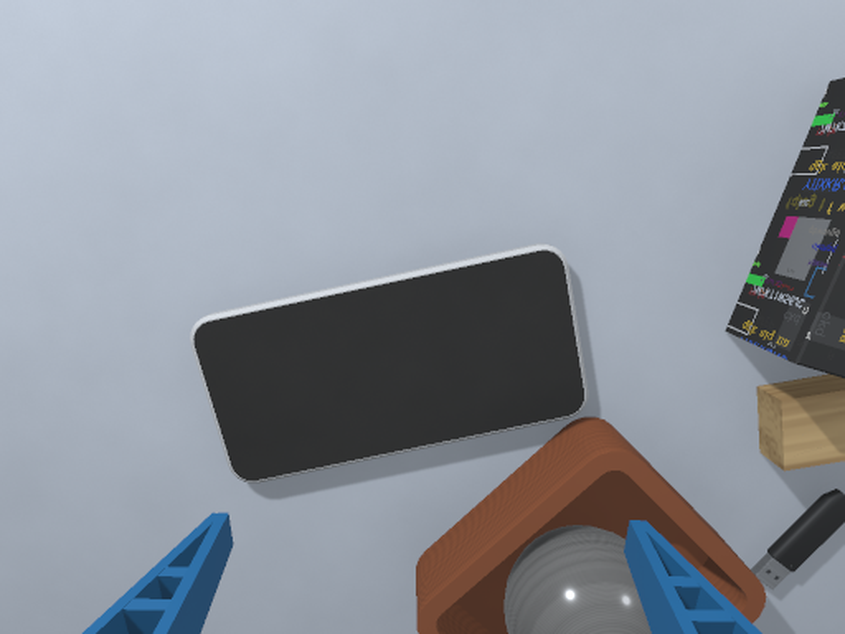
Seen from the camera, the ball at x=573, y=586 lies at a depth of two hundred fourteen millimetres.
Centering the claw on the ball at x=573, y=586 means moving it fifty-two millimetres right and seventy millimetres down.
Centering the tool tip on the block at x=802, y=421 calls for a sideways translation of one hundred fifty-one millimetres right.
The alignment correction needed for the plug at x=802, y=539 in the gripper frame is one hundred sixty-five millimetres right and ninety millimetres down.
Laterally, the tray at x=538, y=502 lies away from the gripper tips by forty-two millimetres right.
